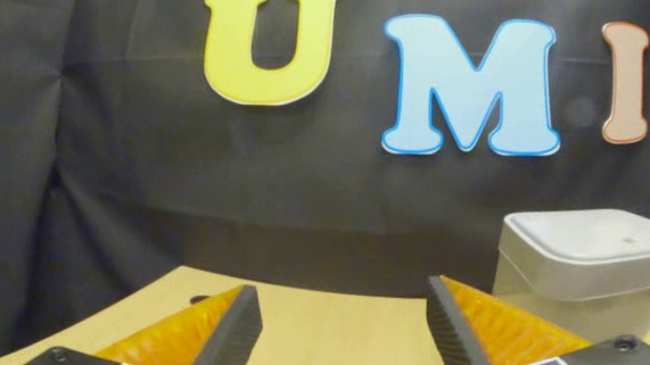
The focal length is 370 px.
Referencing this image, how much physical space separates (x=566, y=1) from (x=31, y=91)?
1.15m

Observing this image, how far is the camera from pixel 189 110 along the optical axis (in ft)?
2.07

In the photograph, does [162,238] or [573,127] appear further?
[162,238]

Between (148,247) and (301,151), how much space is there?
0.41 metres

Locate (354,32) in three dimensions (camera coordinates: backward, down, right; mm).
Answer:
(-555, -282, 49)

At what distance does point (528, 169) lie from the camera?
53.5 cm

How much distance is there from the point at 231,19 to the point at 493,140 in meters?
0.51

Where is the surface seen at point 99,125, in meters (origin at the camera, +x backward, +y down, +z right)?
(-0.672, -0.118, -0.490)

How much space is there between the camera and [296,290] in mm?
637

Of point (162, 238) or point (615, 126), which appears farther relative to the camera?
point (162, 238)

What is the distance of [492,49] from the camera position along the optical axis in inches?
19.86

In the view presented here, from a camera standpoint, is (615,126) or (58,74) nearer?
(615,126)

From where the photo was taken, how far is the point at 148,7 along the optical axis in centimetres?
62.5

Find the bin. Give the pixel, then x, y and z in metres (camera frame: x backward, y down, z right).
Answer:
[579,271], at (-0.254, 0.099, 0.218)

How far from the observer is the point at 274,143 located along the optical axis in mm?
607

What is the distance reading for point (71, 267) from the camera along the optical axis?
757mm

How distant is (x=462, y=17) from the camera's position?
0.51m

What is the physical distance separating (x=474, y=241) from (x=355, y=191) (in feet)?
0.74
